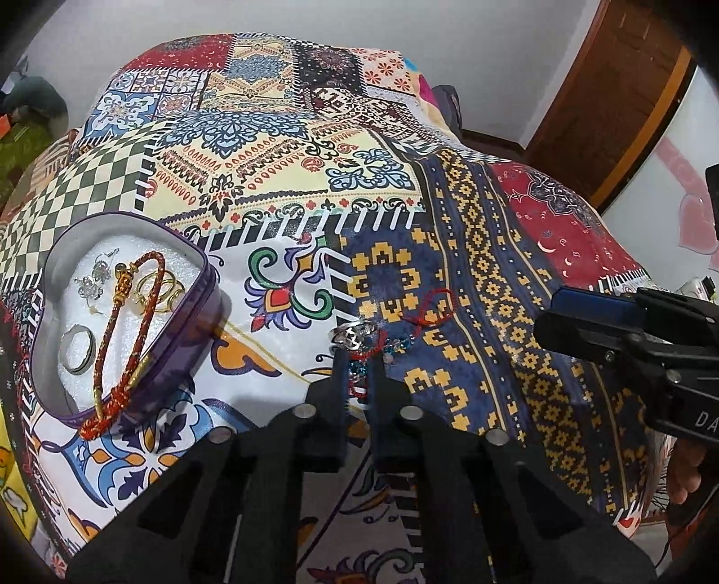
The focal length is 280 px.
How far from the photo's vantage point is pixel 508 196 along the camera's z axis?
0.653 ft

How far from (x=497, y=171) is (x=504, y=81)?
1767mm

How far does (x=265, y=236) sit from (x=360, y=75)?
0.538 meters

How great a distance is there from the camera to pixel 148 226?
0.315ft

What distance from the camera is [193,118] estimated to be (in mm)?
159

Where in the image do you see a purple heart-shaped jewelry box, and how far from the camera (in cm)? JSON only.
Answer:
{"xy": [188, 332], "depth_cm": 9.3}

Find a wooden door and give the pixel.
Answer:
(606, 90)

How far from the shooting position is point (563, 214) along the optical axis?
181 mm

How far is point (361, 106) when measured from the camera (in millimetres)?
417

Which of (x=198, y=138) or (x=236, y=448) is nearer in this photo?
(x=236, y=448)

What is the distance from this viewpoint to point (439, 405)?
11.6 centimetres

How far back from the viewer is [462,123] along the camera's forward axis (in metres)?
1.503

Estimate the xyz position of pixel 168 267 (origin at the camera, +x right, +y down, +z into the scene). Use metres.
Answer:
(-0.081, -0.009, 0.097)

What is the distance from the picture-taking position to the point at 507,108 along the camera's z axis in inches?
55.39

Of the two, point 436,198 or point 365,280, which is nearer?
point 365,280

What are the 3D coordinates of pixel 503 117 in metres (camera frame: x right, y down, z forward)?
(1.003, -1.211, 1.473)

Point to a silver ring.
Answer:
(353,335)

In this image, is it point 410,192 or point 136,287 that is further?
point 410,192

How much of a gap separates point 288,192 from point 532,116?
225.5 cm

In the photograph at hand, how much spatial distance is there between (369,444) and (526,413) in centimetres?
9.5
